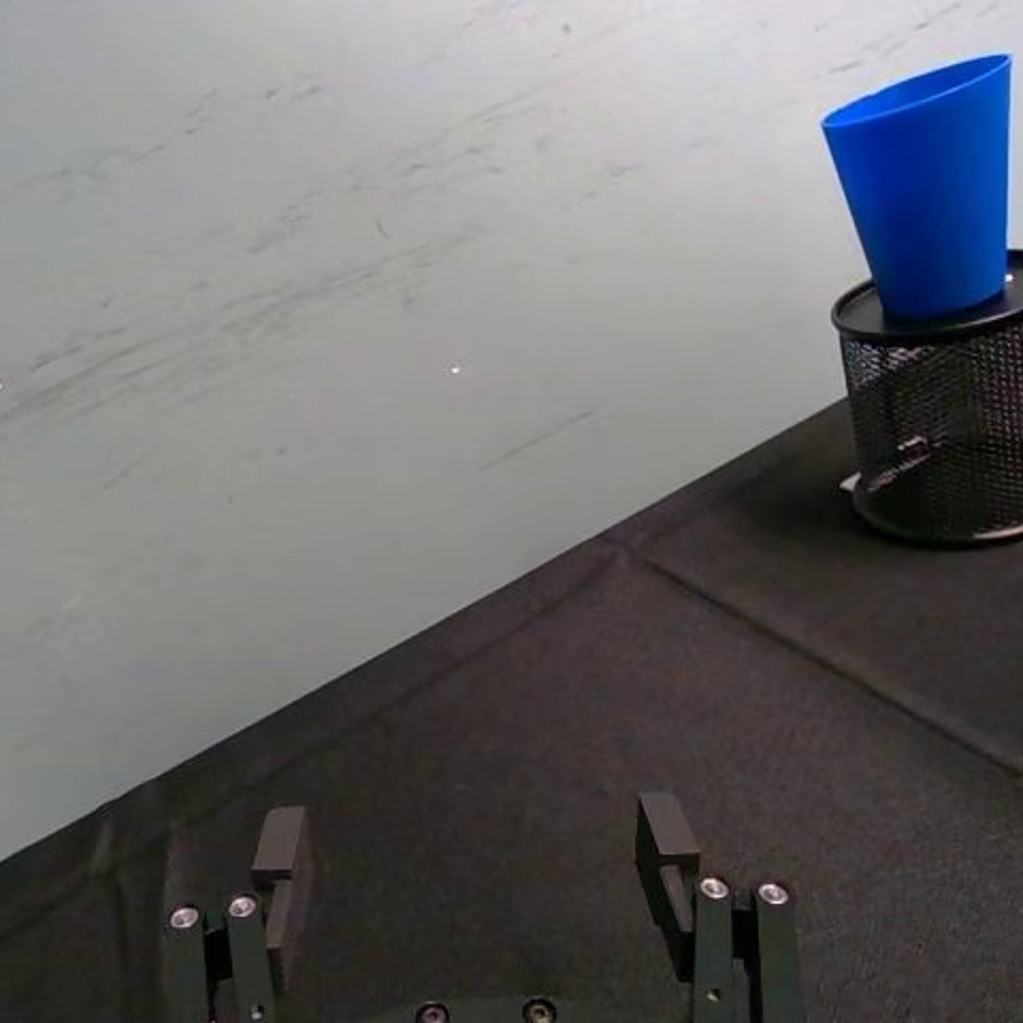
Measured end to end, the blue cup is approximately 0.094 m.
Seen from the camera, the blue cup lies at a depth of 0.298 m.
